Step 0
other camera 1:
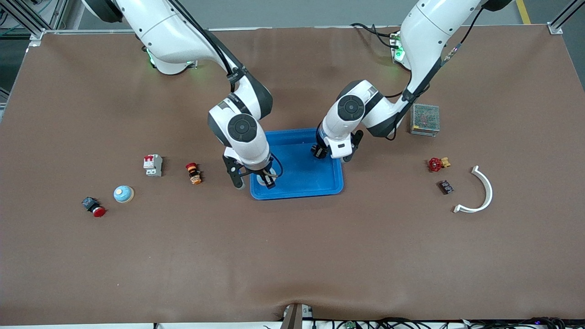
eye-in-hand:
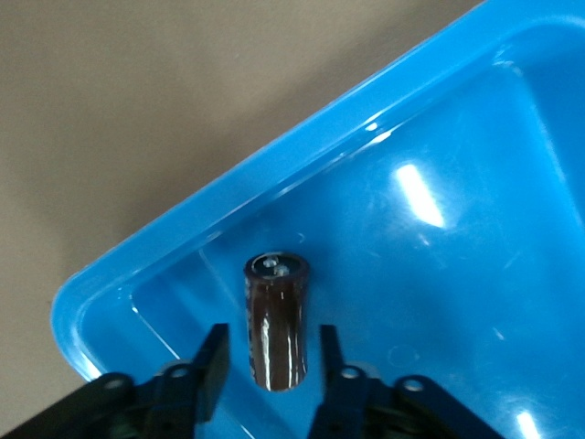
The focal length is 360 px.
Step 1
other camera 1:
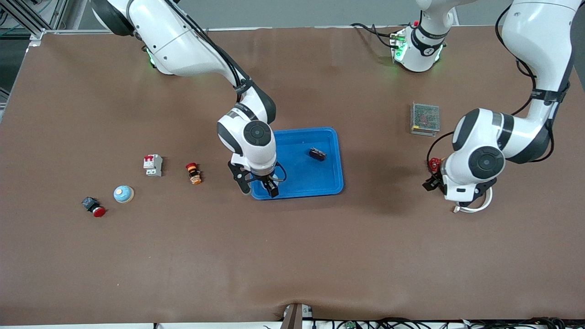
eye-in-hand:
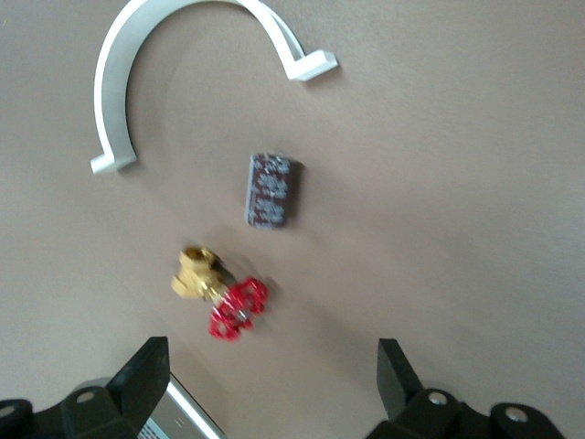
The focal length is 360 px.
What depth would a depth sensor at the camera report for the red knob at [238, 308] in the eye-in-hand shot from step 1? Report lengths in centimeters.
about 24.3cm
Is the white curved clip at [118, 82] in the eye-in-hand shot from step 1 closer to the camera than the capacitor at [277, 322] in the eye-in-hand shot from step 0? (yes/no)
no
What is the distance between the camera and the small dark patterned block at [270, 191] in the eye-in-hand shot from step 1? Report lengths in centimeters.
about 22.9cm
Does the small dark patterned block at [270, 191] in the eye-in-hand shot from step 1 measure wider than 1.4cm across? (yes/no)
yes
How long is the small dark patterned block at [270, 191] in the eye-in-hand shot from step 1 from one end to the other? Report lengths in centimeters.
about 4.7cm
